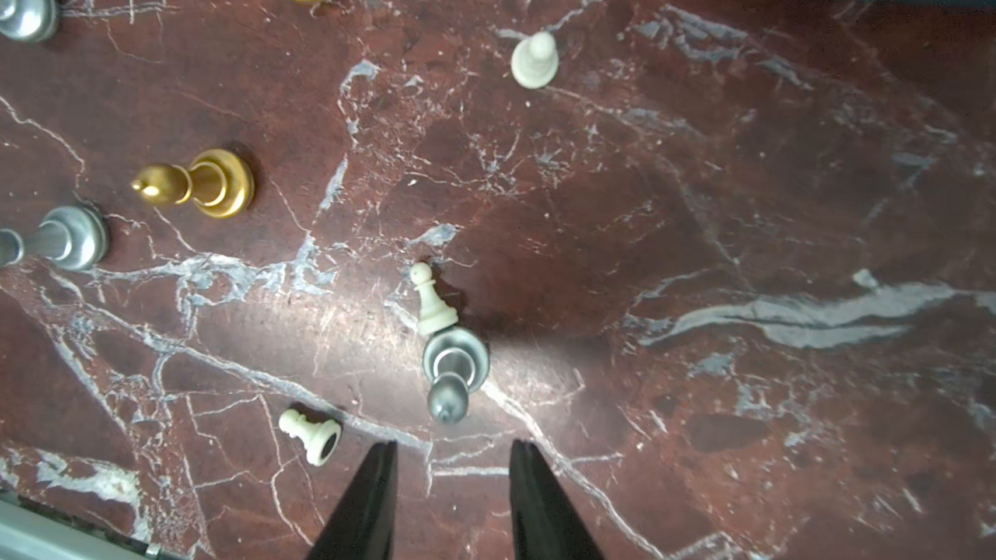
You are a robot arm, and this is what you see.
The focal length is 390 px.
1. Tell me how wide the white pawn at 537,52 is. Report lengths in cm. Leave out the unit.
1.6
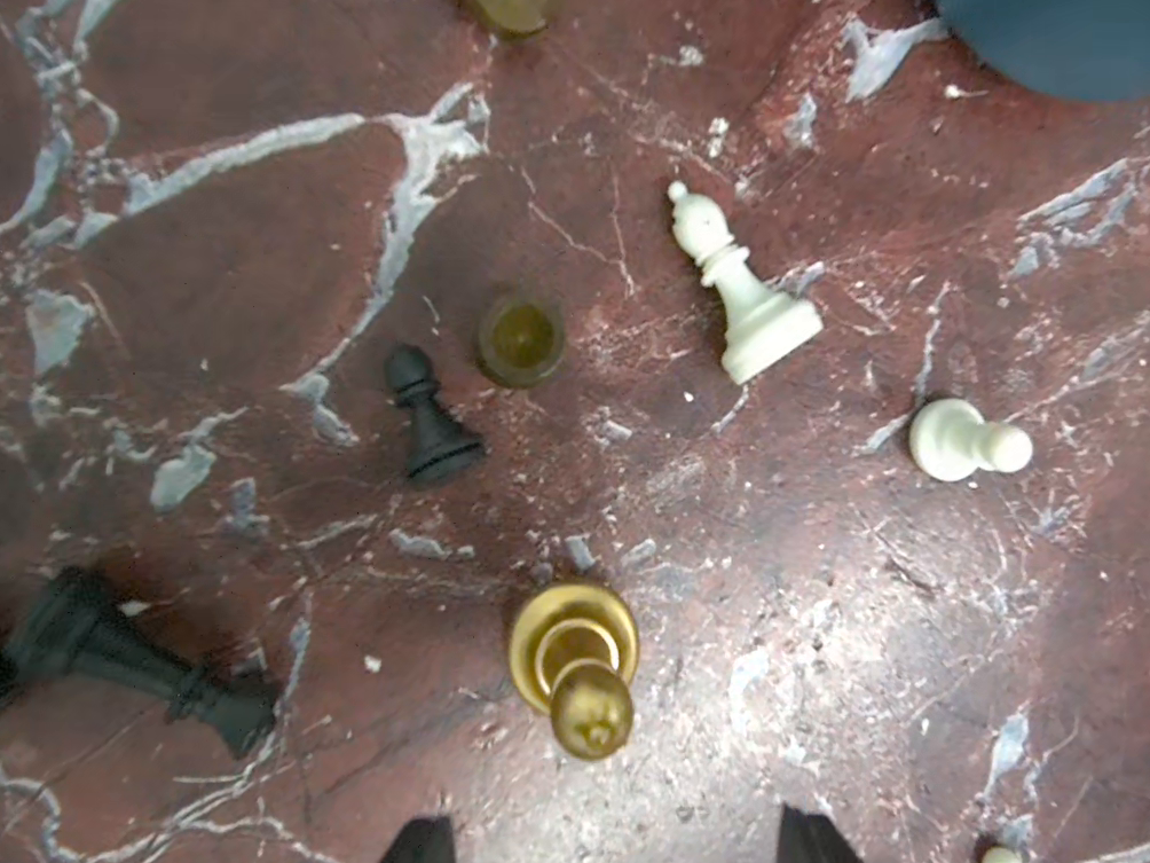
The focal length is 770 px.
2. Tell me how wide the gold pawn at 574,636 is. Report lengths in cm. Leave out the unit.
2.3
